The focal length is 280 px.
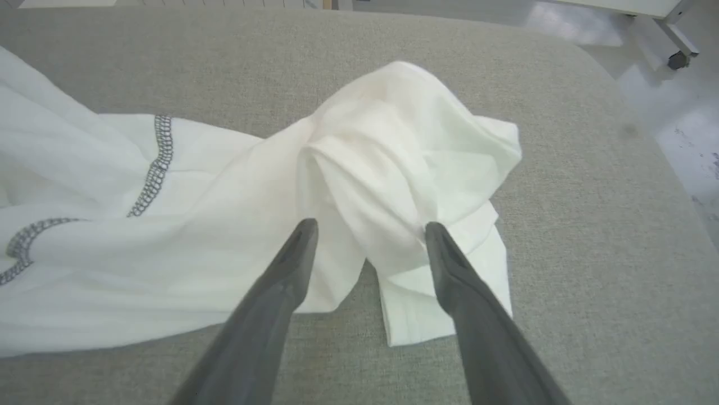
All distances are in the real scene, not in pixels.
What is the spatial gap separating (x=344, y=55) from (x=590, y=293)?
10.21 inches

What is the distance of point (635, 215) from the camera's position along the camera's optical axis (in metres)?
0.199

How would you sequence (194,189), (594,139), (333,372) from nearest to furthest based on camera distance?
(333,372) → (194,189) → (594,139)

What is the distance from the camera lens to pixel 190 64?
22.7 cm

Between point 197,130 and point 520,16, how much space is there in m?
1.132

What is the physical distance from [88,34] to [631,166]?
0.498m

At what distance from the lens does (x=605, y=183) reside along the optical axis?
213 millimetres

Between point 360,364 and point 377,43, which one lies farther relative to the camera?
point 377,43

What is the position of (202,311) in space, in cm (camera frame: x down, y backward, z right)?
(5.5, -13.6, -7.8)

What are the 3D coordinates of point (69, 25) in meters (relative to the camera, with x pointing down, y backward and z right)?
(-0.170, -0.249, -0.281)

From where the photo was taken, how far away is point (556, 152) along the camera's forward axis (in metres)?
0.224

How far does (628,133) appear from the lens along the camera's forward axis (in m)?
0.244

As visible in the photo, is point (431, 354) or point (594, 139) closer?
point (431, 354)

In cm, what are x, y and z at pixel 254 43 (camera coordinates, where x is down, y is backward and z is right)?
(-14.4, -25.1, -9.6)

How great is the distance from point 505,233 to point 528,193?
42mm

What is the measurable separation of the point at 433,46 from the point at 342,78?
0.107 m

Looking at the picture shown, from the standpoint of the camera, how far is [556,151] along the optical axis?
224mm

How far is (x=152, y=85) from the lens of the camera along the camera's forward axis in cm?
21.1

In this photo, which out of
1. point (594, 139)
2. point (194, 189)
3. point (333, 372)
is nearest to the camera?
point (333, 372)

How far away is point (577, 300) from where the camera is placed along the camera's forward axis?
0.542ft

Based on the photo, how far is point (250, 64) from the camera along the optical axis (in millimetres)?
234

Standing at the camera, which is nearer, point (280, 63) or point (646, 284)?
point (646, 284)

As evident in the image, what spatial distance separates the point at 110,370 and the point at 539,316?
225 mm
